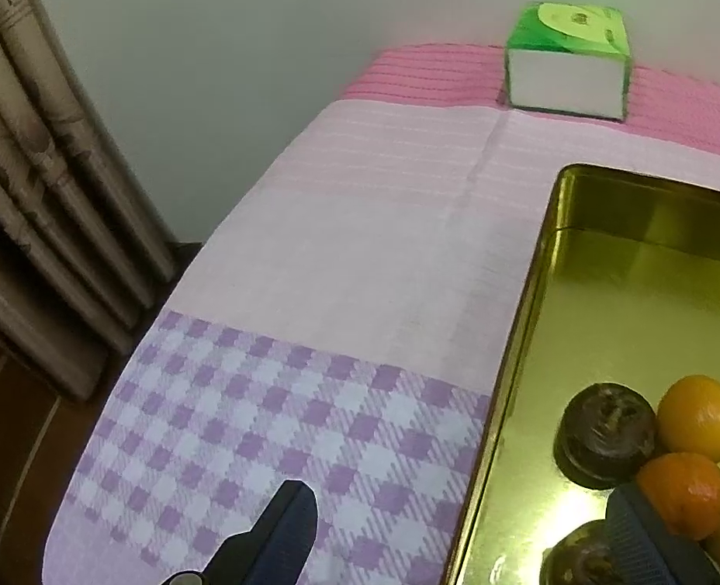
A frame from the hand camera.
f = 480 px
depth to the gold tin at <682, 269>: 21.6 centimeters
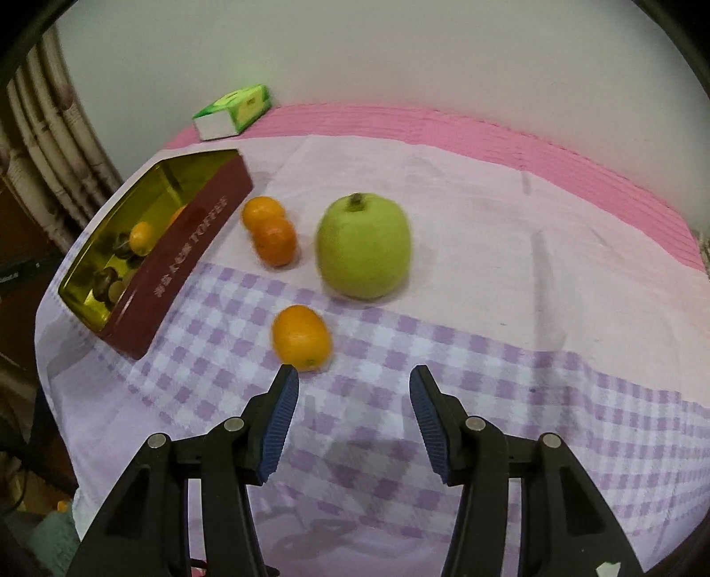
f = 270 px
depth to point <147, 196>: 28.2 centimeters
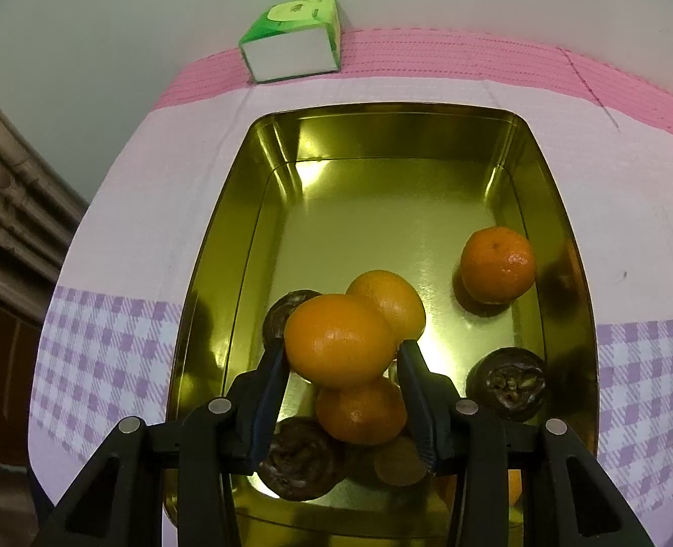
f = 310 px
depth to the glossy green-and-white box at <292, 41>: 24.1 centimeters
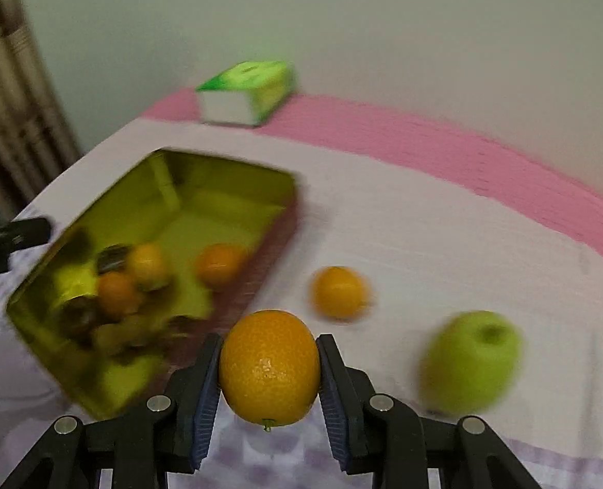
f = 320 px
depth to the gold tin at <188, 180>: 32.5 centimeters
